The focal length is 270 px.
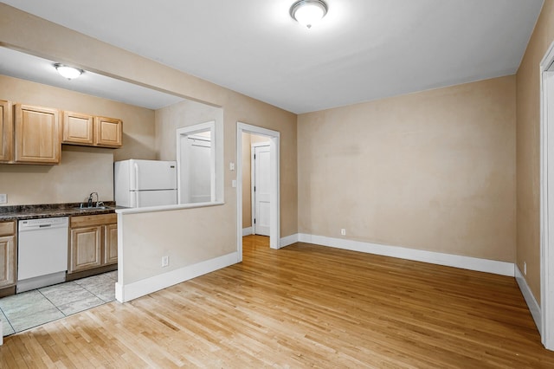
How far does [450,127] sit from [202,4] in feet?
12.4

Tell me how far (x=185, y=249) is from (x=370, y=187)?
326cm

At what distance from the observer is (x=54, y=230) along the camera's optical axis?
3.46 m

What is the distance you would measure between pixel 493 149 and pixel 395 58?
2.03m

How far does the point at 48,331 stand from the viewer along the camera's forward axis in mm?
2367

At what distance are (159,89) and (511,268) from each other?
5.14 meters

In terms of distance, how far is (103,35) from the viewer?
255cm

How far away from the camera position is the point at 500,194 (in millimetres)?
3684

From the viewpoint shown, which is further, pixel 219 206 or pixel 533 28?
pixel 219 206

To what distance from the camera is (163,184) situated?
4695 millimetres

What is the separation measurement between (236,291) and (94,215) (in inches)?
93.4

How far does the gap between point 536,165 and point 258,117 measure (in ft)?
12.0

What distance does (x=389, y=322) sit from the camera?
97.1 inches

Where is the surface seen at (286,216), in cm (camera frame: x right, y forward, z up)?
(18, 542, -66)

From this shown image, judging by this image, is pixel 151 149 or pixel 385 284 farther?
pixel 151 149

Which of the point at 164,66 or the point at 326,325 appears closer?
the point at 326,325

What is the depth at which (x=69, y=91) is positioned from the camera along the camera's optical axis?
4.18 meters

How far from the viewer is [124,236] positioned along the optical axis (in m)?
2.97

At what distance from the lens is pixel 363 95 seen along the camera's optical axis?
449cm

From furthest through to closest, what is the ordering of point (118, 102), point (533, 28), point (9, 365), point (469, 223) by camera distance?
point (118, 102) > point (469, 223) > point (533, 28) > point (9, 365)

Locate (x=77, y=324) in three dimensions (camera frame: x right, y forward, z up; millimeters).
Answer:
(-1858, 2479, -1302)

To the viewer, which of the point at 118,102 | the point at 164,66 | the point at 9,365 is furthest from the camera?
the point at 118,102

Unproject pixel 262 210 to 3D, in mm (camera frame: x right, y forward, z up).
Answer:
(-343, 6398, -614)
